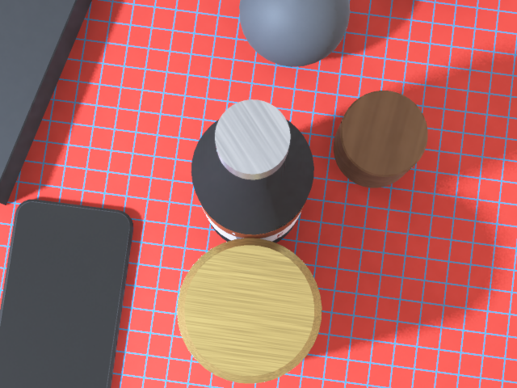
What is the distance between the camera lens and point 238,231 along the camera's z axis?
19.93 inches

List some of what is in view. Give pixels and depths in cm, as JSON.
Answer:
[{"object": "can", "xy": [249, 310], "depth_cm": 51.5}, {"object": "bottle", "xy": [252, 172], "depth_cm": 40.2}]

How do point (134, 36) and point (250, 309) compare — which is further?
point (134, 36)

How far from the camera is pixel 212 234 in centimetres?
63.0

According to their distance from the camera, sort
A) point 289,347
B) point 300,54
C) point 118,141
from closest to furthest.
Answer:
1. point 289,347
2. point 300,54
3. point 118,141

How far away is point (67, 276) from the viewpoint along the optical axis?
0.618m

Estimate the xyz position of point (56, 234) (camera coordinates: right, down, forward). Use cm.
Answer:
(-12.3, 2.5, 62.1)

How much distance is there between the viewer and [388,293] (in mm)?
626

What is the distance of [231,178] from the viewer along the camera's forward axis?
0.436m

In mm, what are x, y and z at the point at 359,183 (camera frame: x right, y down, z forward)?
(62, -6, 629)

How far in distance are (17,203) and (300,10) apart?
212 millimetres

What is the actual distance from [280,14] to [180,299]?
0.176 meters

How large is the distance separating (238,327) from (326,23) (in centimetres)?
18.8

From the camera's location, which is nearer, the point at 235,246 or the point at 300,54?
the point at 235,246

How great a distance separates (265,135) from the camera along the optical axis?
1.323 feet

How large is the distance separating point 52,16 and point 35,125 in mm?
68

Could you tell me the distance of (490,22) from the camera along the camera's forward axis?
64.7 centimetres

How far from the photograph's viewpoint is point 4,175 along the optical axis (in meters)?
0.603
